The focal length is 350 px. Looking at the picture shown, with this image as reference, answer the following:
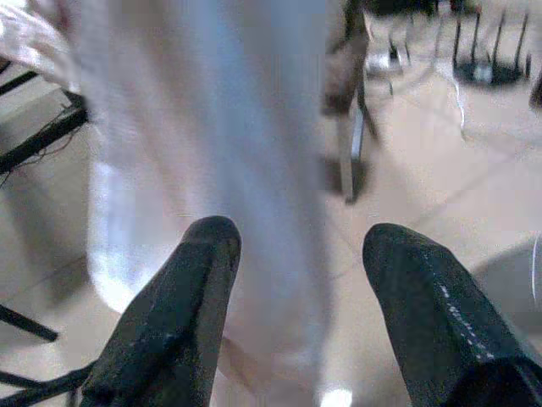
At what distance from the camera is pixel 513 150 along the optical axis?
3.111 ft

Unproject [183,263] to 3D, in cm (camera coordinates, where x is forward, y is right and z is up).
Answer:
(7.1, -1.9, -1.3)

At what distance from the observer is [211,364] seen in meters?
0.070

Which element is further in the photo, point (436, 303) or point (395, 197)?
point (395, 197)

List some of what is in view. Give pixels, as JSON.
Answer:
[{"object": "cloth", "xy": [212, 127]}]

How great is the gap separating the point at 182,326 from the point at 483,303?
2.14 inches

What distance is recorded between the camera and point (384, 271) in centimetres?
9.1

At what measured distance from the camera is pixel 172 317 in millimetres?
60

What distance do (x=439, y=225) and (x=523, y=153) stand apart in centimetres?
33.5

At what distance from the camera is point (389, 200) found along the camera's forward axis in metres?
0.938

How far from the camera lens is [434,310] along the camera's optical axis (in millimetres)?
64

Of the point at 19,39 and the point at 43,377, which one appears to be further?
the point at 43,377

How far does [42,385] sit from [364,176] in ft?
3.124

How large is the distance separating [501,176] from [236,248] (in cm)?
102.3

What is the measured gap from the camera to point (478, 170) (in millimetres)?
938

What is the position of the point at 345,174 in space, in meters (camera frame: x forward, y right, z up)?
(0.921, 0.184, 0.076)

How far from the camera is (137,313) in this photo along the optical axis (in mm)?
62

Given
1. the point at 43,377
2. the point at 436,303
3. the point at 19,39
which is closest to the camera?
the point at 436,303
